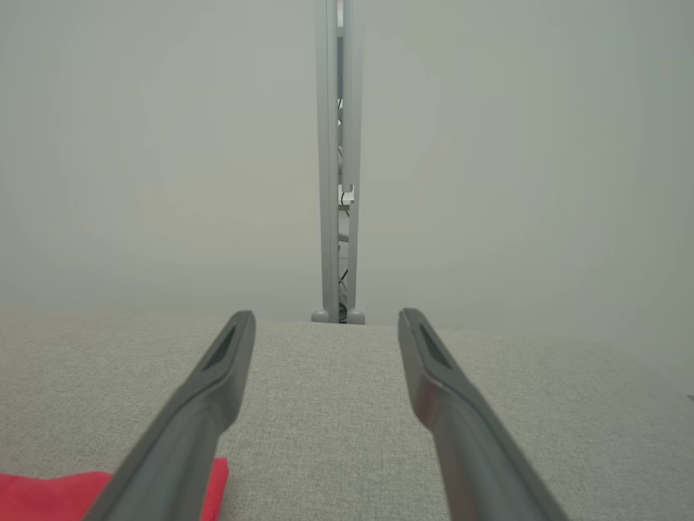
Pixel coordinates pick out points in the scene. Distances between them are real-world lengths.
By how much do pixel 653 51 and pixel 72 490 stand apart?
2.817 feet

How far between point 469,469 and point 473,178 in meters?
0.644

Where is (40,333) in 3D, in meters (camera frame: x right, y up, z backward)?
(-0.373, -0.087, -0.399)

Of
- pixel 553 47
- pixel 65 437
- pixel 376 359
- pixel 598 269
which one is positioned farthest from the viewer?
pixel 598 269

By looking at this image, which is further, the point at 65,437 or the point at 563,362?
the point at 563,362

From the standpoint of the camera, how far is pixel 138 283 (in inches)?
29.15

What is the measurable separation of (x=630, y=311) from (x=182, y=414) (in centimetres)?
85.4

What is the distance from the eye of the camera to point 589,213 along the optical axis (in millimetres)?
649

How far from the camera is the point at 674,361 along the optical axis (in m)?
0.724

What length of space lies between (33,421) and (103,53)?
24.43 inches

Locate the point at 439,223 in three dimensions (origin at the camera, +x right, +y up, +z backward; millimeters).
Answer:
(168, 66, -678)

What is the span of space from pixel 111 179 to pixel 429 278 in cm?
64.8

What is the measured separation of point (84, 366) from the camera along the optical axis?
12.85 inches

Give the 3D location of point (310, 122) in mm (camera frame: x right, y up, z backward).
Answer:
(-64, 237, -634)

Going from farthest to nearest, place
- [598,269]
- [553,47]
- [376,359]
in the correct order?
[598,269], [553,47], [376,359]

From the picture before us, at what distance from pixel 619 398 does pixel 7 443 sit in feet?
1.666

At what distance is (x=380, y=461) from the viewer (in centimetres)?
23.6

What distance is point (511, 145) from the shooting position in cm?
62.6

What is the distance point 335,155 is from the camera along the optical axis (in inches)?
25.78

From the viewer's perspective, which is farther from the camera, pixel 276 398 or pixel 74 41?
pixel 74 41

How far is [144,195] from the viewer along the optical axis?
68.1 cm

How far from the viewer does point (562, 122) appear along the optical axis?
0.609 m
